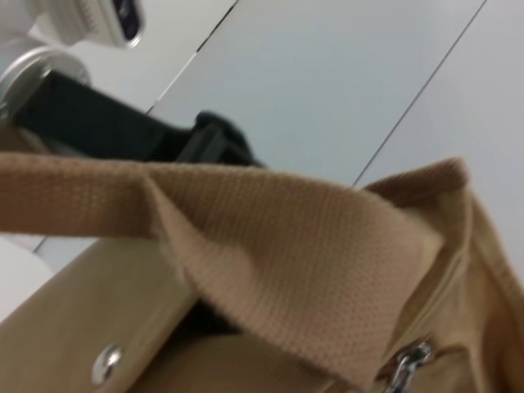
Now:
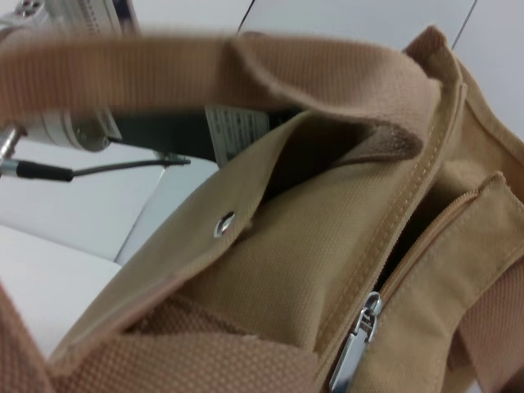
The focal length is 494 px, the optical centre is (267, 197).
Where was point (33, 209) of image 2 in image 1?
out of view
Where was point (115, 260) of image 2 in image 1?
[35, 252]
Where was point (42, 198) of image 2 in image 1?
out of view
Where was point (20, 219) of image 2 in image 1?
out of view
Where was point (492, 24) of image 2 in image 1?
[456, 81]
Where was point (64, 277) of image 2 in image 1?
out of view
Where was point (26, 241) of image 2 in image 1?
out of view
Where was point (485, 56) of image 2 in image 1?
[445, 111]
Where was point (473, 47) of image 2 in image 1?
[435, 99]
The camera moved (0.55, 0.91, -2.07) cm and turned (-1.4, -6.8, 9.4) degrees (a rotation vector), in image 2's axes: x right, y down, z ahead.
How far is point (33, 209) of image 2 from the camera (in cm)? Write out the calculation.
Same point in image 1: out of view, so can't triangulate
Estimated depth ≈ 72.4 cm
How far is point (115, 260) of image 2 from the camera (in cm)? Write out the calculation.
Same point in image 1: (35, 252)
Lens distortion: small
Corrected for the turn = (35, 252) rotated by (1.4, 6.8, -9.4) degrees = (114, 268)
Shift in y = 268 - 260 = 8 px, too small to triangulate
Estimated depth ≈ 80.0 cm
